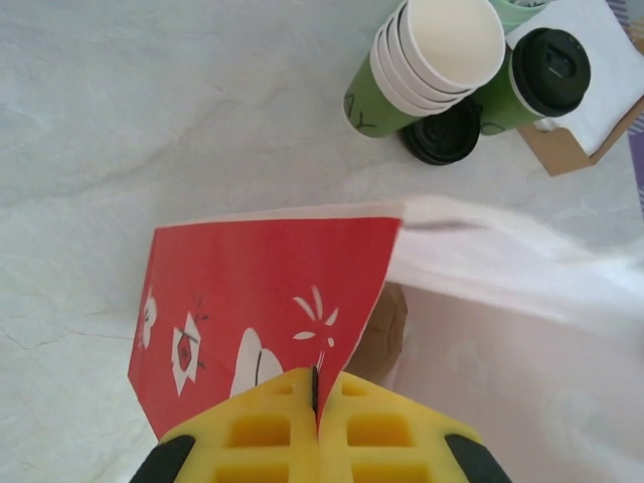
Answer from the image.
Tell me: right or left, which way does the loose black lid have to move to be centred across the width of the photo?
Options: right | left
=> left
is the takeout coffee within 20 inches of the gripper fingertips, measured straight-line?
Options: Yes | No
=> Yes
